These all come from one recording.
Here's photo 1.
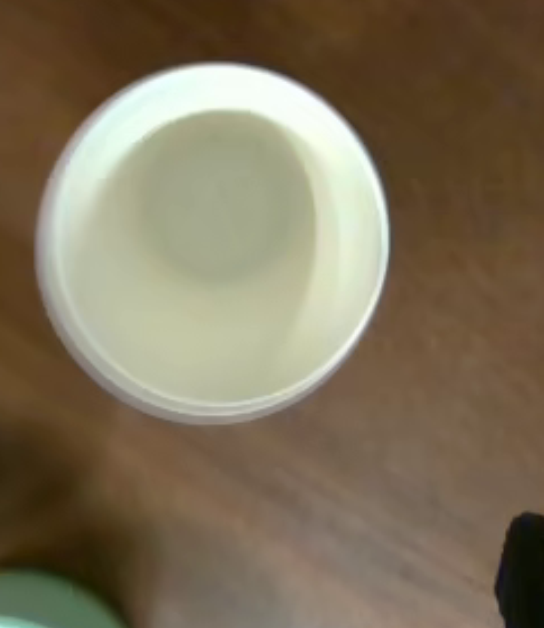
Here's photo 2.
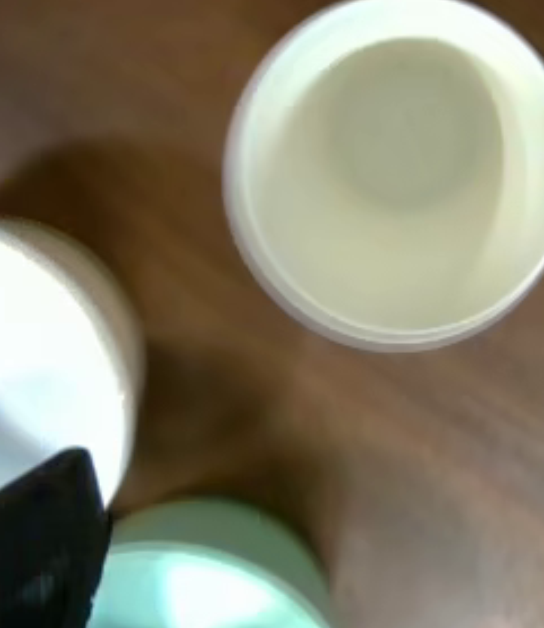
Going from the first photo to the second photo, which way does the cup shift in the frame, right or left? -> right
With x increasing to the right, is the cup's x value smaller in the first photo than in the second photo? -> yes
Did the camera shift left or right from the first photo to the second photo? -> left
